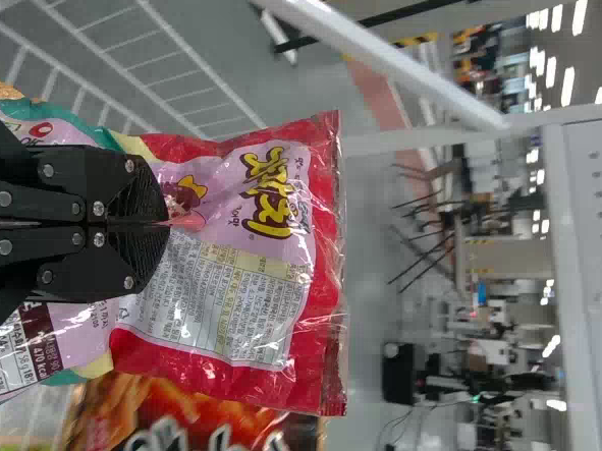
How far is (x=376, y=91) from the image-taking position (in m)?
4.137

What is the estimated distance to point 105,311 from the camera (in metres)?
0.153

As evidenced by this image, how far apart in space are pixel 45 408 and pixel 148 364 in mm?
359

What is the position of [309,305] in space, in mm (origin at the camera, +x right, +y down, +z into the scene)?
(3, 33, 164)

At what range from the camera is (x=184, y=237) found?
164 mm

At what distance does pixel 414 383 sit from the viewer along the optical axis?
3741mm

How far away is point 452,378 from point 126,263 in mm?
4323

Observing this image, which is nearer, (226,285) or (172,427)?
(226,285)

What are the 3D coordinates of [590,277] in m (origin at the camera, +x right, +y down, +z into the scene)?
(0.197, 0.036, 0.271)

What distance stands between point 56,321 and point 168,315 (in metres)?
0.038

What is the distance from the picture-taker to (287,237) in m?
0.165

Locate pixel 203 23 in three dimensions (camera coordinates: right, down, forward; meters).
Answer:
(-0.484, -1.001, 1.967)

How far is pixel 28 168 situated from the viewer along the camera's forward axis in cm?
10.5

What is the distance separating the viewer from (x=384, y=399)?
3.781 meters

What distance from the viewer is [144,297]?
0.161 metres

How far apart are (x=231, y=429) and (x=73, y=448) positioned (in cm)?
12.5

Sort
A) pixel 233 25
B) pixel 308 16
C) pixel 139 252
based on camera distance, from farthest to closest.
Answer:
pixel 233 25 > pixel 308 16 > pixel 139 252

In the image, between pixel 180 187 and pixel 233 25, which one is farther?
pixel 233 25

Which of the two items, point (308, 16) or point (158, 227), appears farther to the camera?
point (308, 16)

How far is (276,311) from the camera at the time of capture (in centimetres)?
16.0

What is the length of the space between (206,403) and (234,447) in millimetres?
36

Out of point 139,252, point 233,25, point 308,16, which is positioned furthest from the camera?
point 233,25

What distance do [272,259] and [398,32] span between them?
10.364ft
